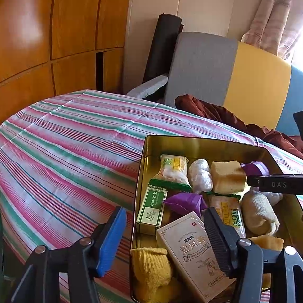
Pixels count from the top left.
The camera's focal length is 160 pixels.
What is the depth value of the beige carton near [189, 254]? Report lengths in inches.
~5.3 in

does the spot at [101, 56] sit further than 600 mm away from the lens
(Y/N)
Y

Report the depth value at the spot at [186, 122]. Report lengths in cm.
~46.0 cm

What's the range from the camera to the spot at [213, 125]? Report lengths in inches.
~18.1 in

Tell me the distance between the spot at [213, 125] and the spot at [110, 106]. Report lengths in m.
~0.342 m

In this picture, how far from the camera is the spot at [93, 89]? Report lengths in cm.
~106.5 cm

